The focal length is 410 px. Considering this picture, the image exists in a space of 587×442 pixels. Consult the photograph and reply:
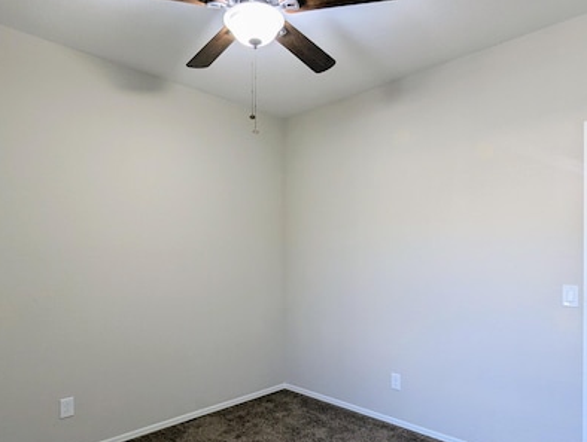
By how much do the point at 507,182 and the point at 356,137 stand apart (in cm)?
132

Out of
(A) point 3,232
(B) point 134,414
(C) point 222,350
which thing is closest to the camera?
(A) point 3,232

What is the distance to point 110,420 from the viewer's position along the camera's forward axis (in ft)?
9.44

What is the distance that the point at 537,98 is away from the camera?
259cm

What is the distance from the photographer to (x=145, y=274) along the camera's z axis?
315 cm

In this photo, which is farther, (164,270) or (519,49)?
(164,270)

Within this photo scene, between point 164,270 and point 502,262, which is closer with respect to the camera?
point 502,262

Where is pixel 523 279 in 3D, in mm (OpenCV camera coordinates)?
(1463, 375, 2557)

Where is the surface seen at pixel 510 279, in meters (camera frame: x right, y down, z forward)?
(1.41, 0.38, 2.61)

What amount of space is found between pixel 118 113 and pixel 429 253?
98.4 inches

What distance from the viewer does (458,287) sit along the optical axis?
9.38 feet

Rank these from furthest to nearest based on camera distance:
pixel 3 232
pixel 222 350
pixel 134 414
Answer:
1. pixel 222 350
2. pixel 134 414
3. pixel 3 232

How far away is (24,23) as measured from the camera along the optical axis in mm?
2556

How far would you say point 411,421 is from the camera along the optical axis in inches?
120

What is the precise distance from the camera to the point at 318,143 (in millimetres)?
3916

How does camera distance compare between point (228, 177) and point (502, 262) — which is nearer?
point (502, 262)

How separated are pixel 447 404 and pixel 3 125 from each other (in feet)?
11.3

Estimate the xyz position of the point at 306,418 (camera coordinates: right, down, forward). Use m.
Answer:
(0.11, 1.63, 3.27)

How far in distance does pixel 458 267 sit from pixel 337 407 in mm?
1669

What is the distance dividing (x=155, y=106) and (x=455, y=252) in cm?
251

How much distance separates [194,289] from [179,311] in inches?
8.7

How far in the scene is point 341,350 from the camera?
358 centimetres

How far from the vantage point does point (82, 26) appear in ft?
8.45
